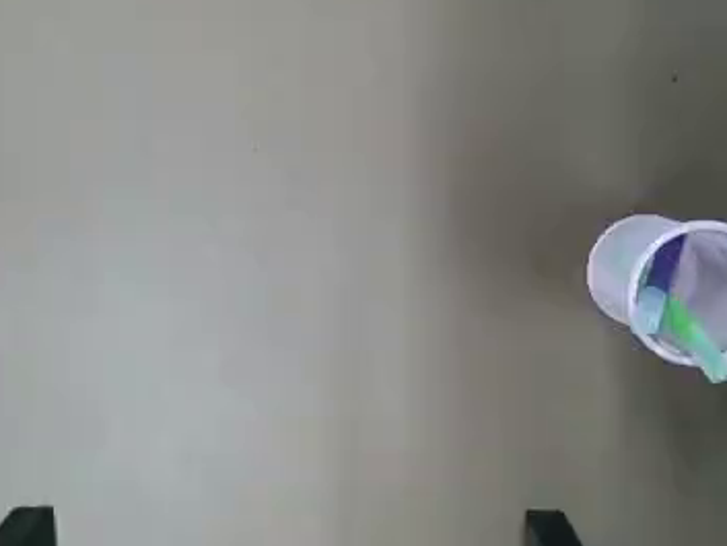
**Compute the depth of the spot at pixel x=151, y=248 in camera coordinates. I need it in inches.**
Roughly 22.5 in from the viewpoint.

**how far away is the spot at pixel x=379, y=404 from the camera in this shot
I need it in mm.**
The spot at pixel x=379, y=404 sits about 598 mm away.

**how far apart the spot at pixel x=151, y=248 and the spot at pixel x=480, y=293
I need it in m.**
Roughly 0.241 m in a straight line.

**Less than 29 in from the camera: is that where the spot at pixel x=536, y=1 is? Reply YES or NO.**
YES

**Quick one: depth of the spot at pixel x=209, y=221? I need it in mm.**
Around 571 mm.

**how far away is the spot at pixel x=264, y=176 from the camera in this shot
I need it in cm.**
56.7 cm, roughly.

